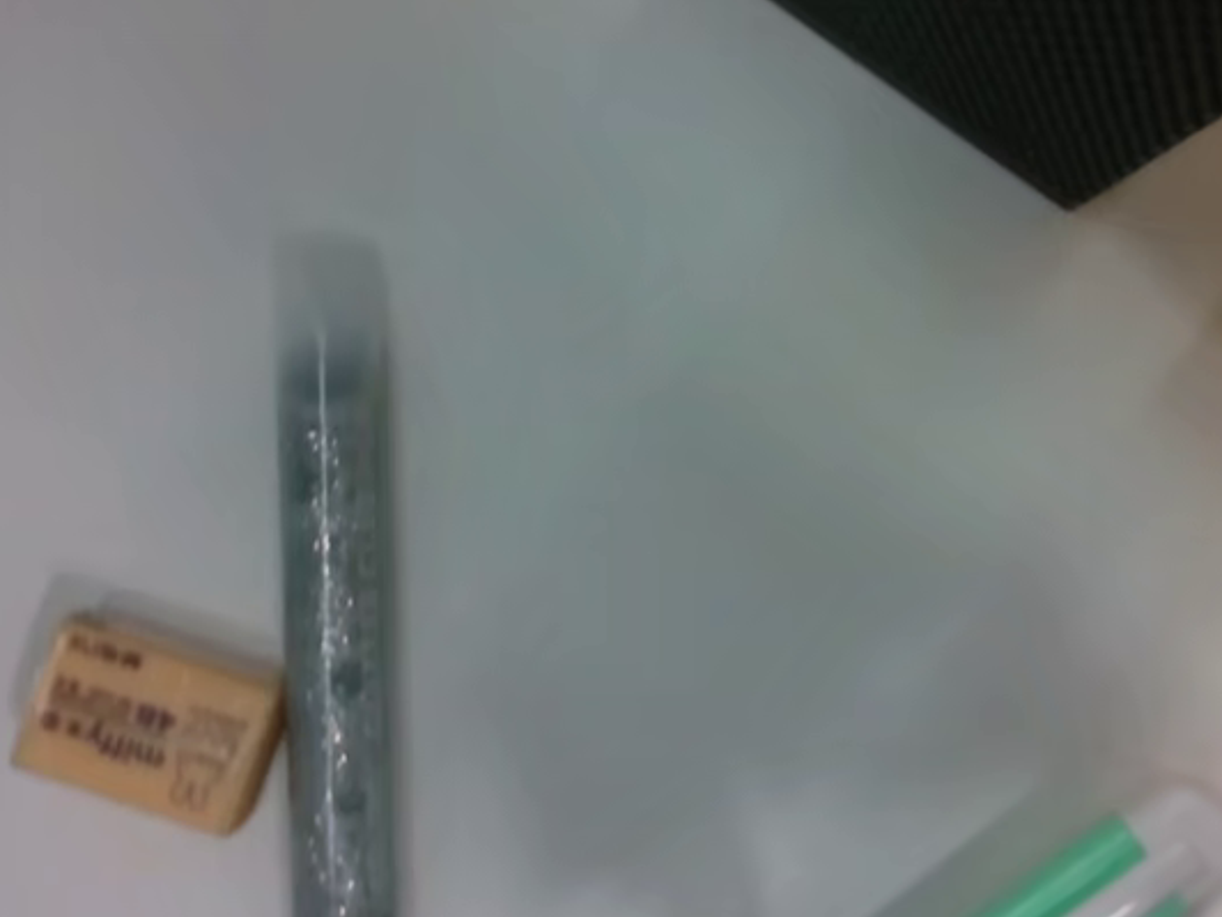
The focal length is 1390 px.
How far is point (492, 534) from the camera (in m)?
0.20
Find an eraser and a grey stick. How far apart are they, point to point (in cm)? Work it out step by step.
Eraser: pixel (145, 722), depth ~ 19.2 cm
Grey stick: pixel (338, 594), depth ~ 19.4 cm
Gap in the image plane ~ 3.1 cm
Depth gap = 19.4 - 19.2 = 0.2 cm
Straight-line distance = sqrt(gap in the image plane**2 + depth gap**2) = sqrt(3.1**2 + 0.2**2) = 3.1 cm
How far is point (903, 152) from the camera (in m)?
0.21
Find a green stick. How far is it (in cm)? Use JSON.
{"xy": [1057, 881], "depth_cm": 19.5}
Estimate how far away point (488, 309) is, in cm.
20.5
